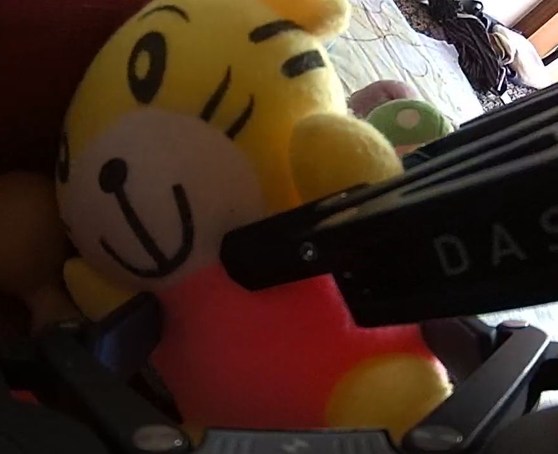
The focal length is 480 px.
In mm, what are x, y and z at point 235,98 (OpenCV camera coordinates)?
(-12, -33, 121)

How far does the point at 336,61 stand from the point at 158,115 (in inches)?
13.60

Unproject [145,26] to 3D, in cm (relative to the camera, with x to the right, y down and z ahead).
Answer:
(-4.1, -5.9, 12.9)

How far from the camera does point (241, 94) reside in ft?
0.396

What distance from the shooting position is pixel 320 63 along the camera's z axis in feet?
0.416

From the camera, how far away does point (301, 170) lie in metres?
0.120

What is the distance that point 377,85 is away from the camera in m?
0.362

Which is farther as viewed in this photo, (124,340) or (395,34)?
(395,34)

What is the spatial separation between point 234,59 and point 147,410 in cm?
9.0

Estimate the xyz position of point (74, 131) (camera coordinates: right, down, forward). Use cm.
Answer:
(-6.7, -3.0, 14.3)

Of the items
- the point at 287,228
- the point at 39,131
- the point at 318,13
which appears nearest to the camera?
the point at 287,228

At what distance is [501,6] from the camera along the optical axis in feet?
3.693

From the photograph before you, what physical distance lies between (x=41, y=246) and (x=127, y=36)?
0.089m

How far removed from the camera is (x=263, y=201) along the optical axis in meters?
0.125

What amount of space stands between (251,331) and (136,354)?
1.27 inches

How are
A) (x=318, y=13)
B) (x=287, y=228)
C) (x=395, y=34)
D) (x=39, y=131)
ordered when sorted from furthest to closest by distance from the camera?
(x=395, y=34)
(x=39, y=131)
(x=318, y=13)
(x=287, y=228)

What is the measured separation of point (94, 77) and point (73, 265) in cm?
6.6

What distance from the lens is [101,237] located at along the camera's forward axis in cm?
14.1

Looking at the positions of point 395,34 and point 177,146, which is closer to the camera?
point 177,146

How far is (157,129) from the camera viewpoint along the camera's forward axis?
0.126m

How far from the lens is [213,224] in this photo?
0.129 m

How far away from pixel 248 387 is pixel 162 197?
5.7 centimetres

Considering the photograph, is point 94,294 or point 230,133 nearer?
point 230,133
